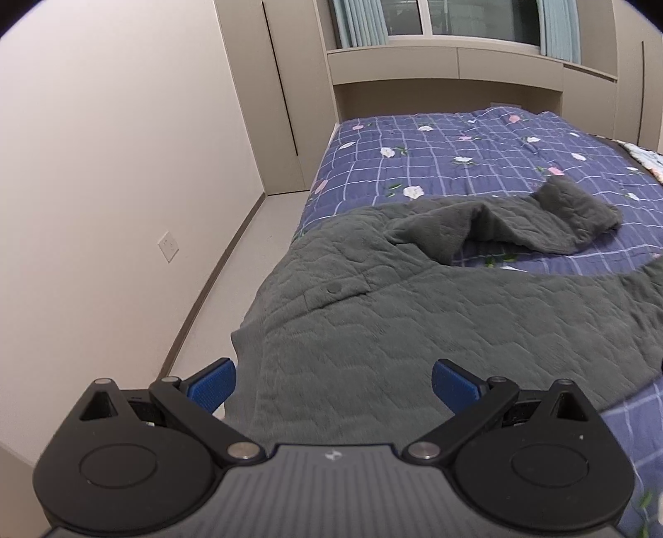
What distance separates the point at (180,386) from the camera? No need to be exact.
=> 0.10 m
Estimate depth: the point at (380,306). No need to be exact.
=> 0.33 m
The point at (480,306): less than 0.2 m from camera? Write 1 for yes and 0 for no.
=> 0
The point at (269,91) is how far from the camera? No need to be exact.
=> 1.44 m
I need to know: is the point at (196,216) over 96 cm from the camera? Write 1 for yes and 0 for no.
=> 1
